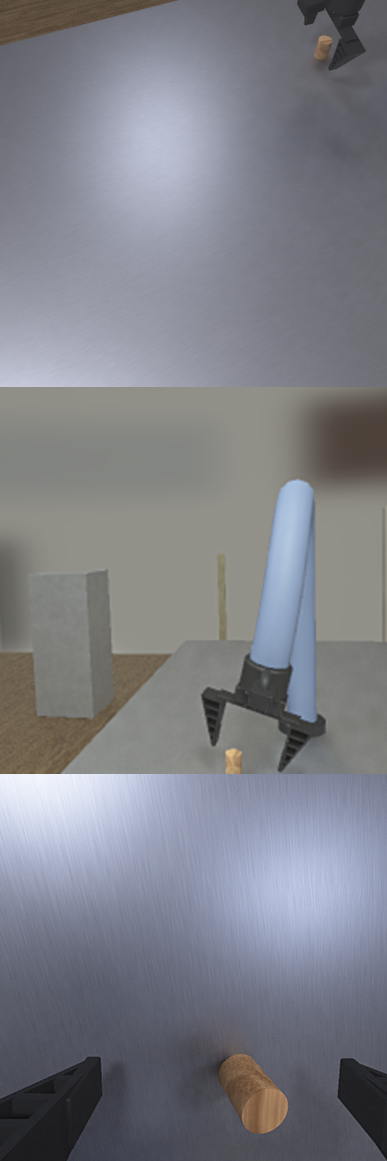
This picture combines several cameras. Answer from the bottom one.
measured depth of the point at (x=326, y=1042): 19.4 cm
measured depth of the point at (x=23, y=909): 13.6 cm
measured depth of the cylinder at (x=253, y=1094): 14.6 cm
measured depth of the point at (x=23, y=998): 14.4 cm
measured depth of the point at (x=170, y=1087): 17.3 cm
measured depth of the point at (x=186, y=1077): 17.4 cm
